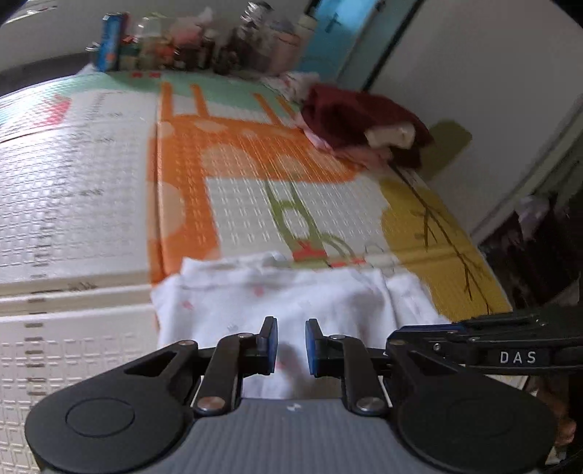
Operator: the depth at the spot at pixel (141,65) (centimeters)? Just the number.
Robot: 47.0
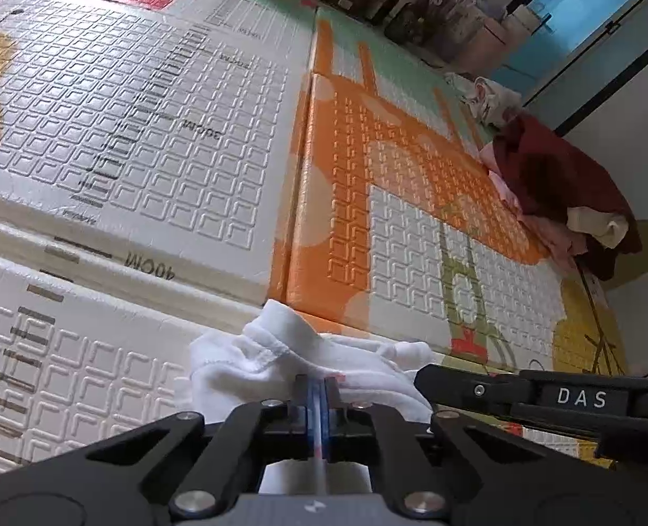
Operator: the depth at the spot at pixel (0,460) (centimeters)? Just the number.
Robot: 10.3
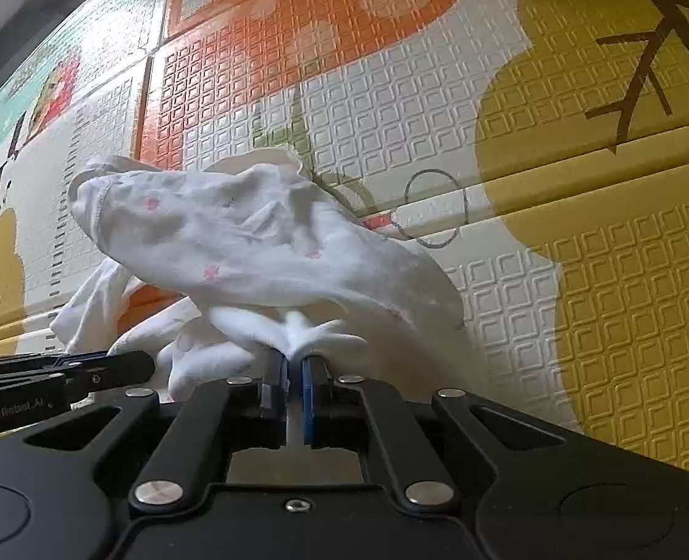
Operator: the depth at the spot at pixel (528,252) (centimeters)? Just the number.
Robot: 24.7
